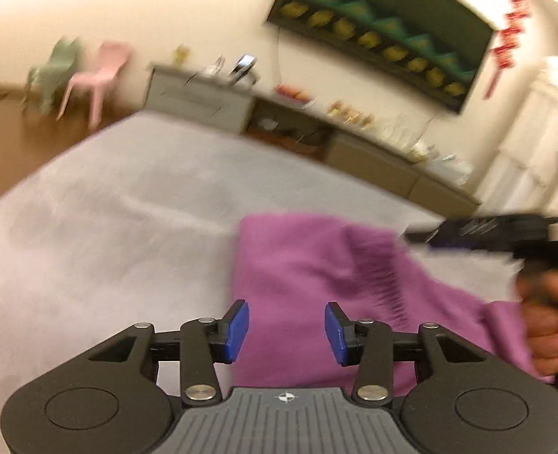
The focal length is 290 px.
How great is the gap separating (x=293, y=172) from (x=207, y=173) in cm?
16.9

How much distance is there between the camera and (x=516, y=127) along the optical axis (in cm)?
146.1

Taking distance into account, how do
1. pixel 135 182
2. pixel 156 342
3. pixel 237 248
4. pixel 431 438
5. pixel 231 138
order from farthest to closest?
pixel 231 138
pixel 135 182
pixel 237 248
pixel 156 342
pixel 431 438

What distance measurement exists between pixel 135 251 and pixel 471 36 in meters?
2.187

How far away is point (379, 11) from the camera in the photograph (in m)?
1.342

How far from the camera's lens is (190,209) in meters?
0.301

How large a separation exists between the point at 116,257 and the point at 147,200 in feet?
0.312

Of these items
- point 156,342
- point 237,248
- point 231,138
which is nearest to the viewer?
point 156,342

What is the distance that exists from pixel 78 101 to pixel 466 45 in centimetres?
270.8

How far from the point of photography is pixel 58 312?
146 mm

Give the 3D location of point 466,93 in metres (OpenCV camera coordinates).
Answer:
(1.244, -0.926, 1.545)

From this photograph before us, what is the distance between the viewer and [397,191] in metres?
1.664

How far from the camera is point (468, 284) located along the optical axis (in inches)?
15.69

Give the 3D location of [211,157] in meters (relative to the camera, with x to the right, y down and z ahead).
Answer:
(-0.103, -0.106, 0.436)

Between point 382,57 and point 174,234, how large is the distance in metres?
1.770

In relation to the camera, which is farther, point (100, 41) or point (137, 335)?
point (100, 41)

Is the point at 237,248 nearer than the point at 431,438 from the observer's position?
No

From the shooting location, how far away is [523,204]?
1.557m

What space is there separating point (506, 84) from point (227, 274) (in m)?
2.441

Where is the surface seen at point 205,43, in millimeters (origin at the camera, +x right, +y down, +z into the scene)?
(-472, -1159, 1564)

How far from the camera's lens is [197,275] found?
0.742ft

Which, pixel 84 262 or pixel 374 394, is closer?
pixel 374 394

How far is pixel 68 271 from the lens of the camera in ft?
0.574
